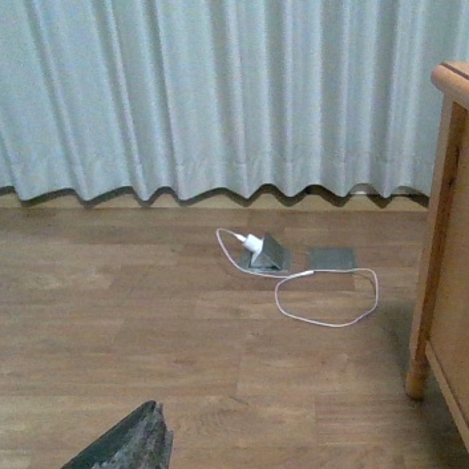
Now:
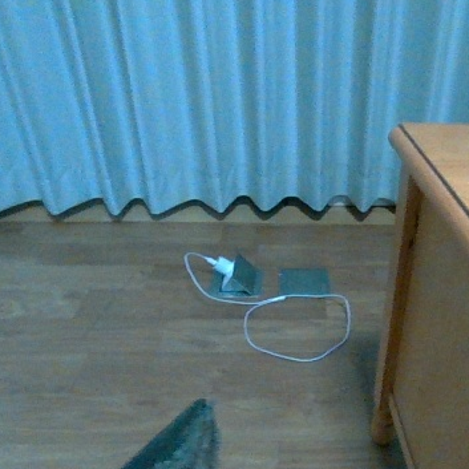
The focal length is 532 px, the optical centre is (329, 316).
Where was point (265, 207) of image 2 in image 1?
[289, 193]
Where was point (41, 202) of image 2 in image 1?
[73, 190]
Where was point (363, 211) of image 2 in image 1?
[385, 197]
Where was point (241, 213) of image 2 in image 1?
[265, 200]
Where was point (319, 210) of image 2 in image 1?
[342, 196]
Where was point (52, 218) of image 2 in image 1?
[83, 204]
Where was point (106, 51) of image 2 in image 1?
[141, 39]
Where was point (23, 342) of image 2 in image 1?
[61, 309]
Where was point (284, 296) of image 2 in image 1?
[313, 271]
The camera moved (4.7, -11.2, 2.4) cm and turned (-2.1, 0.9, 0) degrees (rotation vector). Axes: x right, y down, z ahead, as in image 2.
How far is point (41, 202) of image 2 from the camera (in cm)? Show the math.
Same point in image 1: (73, 190)
Lens distortion: small
Without the rotation = (73, 190) rotated by (2.1, -0.9, 0) degrees = (60, 168)
Shift in y = 168 - 202 = -34 px
Pixels from centre = 168 - 316 = -148 px
Depth = (focal length * move down - pixels from centre * move ahead) / shift = (532 * (-11.2) - (-148) * 2.4) / (-34) = (-5958.4 - (-355.2)) / (-34) = -5603.2 / (-34) = 164.8 cm
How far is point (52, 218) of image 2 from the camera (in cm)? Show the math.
Same point in image 1: (83, 204)
Lens distortion: small
Without the rotation = (83, 204) rotated by (2.1, -0.9, 0) degrees = (71, 183)
Shift in y = 183 - 218 = -35 px
Pixels from centre = 183 - 316 = -133 px
Depth = (focal length * move down - pixels from centre * move ahead) / shift = (532 * (-11.2) - (-133) * 2.4) / (-35) = (-5958.4 - (-319.2)) / (-35) = -5639.2 / (-35) = 161.1 cm
